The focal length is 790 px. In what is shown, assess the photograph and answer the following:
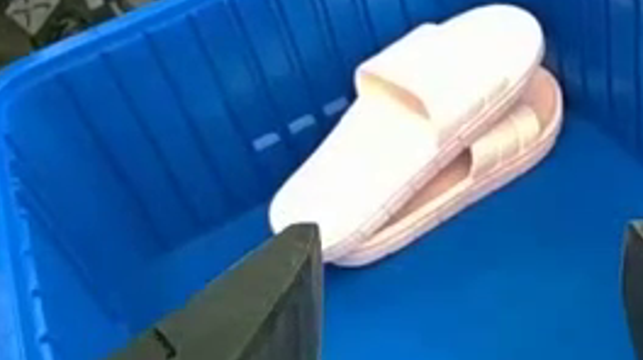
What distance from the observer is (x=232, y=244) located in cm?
67.5

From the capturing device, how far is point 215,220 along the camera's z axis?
0.69 m

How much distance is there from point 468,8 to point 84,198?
1.147 ft

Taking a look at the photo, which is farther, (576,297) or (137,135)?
(137,135)

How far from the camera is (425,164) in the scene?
58.0 centimetres

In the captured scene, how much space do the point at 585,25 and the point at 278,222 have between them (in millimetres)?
279

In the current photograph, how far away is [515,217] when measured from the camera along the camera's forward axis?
605 mm

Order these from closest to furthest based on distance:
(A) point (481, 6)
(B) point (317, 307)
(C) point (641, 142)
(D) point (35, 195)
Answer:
(B) point (317, 307), (D) point (35, 195), (C) point (641, 142), (A) point (481, 6)

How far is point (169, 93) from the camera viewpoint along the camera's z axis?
0.62 m

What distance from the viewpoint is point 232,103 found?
64.1 centimetres

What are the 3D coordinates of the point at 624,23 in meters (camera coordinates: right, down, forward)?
(0.218, -0.112, 0.541)

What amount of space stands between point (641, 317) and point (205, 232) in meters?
0.61

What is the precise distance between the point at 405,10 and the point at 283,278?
1.942ft

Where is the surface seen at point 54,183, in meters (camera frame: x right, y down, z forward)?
(-0.182, 0.001, 0.573)

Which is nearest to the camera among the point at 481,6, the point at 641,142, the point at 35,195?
the point at 35,195

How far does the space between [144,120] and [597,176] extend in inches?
13.97

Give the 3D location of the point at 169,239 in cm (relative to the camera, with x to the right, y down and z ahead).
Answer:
(-12.3, 4.8, 68.3)

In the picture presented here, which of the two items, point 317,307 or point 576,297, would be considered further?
point 576,297

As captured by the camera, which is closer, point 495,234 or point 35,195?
point 35,195

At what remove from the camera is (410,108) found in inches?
23.19

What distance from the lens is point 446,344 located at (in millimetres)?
546

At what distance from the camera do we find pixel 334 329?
0.58 m

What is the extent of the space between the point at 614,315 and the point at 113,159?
385 millimetres
